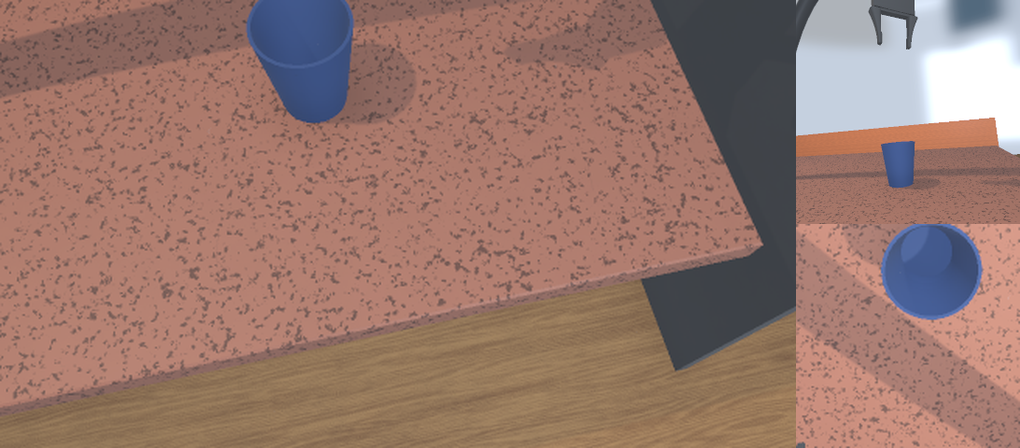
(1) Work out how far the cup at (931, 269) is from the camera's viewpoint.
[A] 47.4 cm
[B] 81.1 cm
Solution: [A]
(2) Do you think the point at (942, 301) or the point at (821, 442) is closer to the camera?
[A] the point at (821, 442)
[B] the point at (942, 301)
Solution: [B]
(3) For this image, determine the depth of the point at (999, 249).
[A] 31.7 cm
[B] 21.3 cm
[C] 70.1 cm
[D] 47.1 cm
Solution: [D]
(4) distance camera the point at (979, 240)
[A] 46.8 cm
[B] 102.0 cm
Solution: [A]
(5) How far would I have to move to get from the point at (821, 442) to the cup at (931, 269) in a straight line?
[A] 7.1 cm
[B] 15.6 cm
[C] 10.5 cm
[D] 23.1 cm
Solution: [D]
